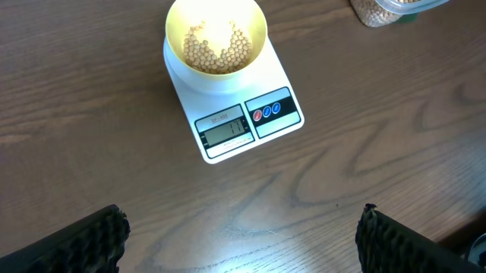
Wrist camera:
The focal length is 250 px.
The display is on the left or the right of the end effector? Left
What's the straight-line gap from fingertip to the white scale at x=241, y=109? [inches] 10.0 inches
how far till the fingertips are even with the display
[inches] 9.2 inches
